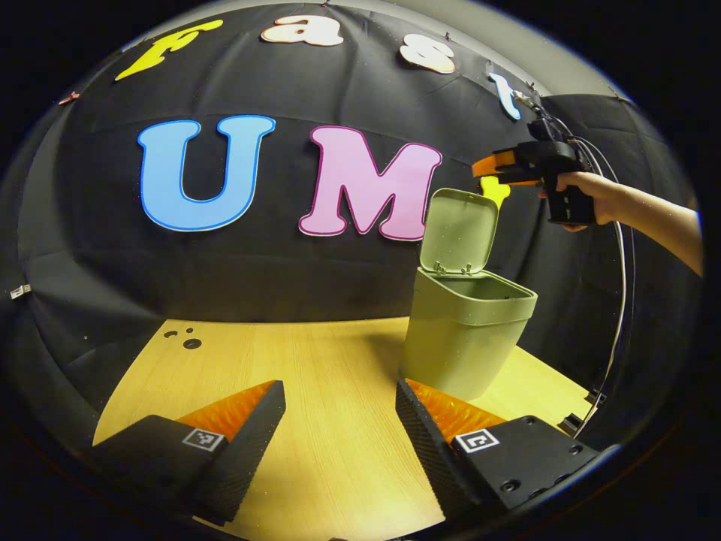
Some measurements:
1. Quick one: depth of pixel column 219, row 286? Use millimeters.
approx. 550 mm
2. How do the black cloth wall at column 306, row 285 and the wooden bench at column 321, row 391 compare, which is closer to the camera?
the wooden bench
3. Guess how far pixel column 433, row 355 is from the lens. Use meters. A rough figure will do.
approx. 0.40 m
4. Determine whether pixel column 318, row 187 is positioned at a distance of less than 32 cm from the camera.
no
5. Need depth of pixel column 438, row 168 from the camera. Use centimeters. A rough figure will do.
approx. 60 cm
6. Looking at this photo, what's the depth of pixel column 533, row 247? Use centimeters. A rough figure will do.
approx. 85 cm
